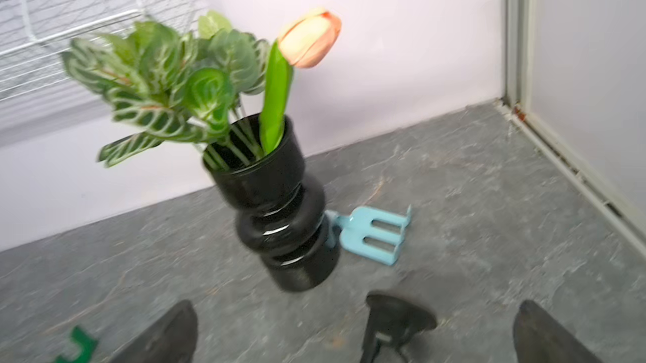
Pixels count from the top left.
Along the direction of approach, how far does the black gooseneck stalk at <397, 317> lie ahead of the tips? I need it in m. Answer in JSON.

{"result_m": 0.135}

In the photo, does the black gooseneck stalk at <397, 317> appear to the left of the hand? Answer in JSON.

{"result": false}

